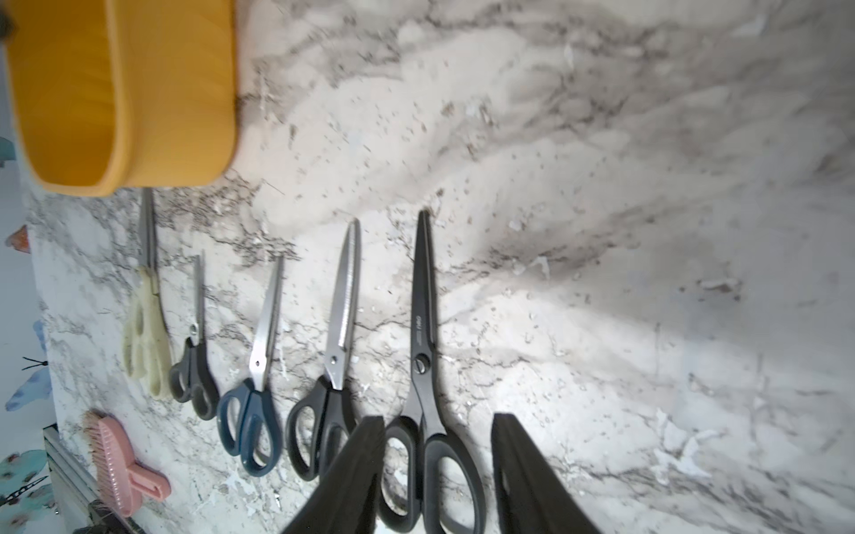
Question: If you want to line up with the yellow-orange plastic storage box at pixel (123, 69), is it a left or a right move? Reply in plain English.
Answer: Left, judging by the image.

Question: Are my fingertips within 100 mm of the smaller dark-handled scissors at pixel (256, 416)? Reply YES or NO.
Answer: NO

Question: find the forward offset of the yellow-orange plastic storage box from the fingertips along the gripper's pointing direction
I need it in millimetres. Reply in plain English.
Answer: Approx. 107 mm.

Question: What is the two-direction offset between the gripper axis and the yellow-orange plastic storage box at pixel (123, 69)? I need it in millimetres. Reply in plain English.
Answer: You'd move 152 mm to the left and 102 mm up.

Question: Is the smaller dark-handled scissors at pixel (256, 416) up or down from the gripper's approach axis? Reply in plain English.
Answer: In gripper coordinates, the vertical direction toward the smaller dark-handled scissors at pixel (256, 416) is down.

